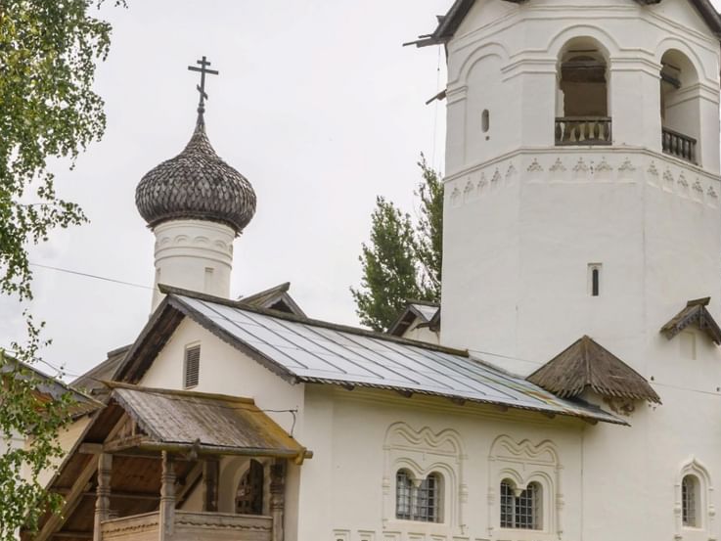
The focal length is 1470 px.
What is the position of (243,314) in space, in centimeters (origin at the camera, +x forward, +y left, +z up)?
(2461, 185, -72)

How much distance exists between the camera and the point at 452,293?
2782 centimetres

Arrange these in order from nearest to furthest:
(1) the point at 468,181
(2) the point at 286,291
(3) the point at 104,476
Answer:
(3) the point at 104,476 → (1) the point at 468,181 → (2) the point at 286,291

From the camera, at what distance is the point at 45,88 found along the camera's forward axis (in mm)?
12085

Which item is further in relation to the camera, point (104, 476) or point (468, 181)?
point (468, 181)

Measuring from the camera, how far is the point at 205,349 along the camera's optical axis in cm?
2454

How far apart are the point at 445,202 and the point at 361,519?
8.26 meters

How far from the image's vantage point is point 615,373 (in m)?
25.0

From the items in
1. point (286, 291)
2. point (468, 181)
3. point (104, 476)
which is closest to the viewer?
point (104, 476)

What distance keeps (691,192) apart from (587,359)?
4.22 m

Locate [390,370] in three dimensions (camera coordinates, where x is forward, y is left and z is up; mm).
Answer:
(23384, -505, -1573)

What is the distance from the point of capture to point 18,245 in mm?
11968

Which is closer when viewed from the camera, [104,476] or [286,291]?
[104,476]

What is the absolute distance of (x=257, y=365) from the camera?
23080mm

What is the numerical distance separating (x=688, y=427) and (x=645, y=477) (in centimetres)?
146

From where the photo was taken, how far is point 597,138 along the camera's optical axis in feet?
88.2

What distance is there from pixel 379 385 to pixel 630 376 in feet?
18.0

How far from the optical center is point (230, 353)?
23.8 m

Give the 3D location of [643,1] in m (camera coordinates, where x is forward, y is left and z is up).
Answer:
(27.36, -5.32, 5.09)

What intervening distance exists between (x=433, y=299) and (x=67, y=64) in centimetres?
2973

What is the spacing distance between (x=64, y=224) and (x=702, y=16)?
62.8 feet

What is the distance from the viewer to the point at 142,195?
36.6 meters
